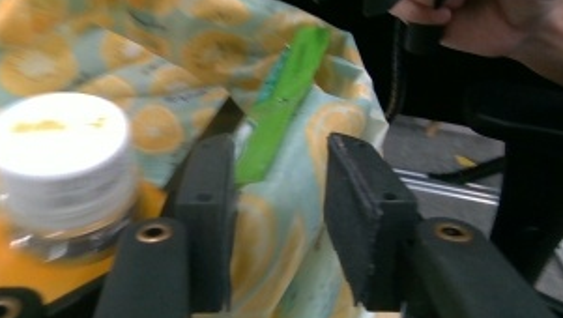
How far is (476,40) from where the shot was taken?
282mm

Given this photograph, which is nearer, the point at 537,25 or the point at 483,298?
the point at 483,298

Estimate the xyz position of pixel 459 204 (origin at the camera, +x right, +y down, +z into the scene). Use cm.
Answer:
(56.9, 14.7, 138.0)

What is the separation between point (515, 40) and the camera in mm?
281

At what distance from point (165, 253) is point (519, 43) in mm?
300

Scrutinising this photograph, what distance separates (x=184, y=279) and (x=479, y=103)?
38.2 centimetres

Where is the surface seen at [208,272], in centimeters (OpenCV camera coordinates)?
(-1.3, 2.1, 7.3)

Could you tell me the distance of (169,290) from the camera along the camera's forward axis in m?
0.055

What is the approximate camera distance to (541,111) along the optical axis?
372 mm

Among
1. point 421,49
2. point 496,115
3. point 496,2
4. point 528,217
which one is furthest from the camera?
point 528,217

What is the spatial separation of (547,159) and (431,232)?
38.6 cm

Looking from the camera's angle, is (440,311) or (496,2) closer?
(440,311)

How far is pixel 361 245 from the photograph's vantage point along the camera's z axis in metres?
0.081

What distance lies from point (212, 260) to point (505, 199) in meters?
0.435

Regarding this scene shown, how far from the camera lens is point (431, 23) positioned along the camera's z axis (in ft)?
0.897

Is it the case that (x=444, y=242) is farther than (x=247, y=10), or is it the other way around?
(x=247, y=10)

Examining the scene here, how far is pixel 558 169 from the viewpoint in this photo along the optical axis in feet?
1.298

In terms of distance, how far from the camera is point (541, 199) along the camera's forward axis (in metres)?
0.424

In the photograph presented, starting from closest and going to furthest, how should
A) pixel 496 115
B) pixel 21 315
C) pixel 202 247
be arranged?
pixel 21 315
pixel 202 247
pixel 496 115

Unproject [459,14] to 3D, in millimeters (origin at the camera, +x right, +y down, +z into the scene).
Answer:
(117, -96, 276)

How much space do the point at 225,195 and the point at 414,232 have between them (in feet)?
0.112

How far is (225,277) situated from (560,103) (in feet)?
1.313

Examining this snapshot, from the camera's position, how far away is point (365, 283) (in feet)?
0.263
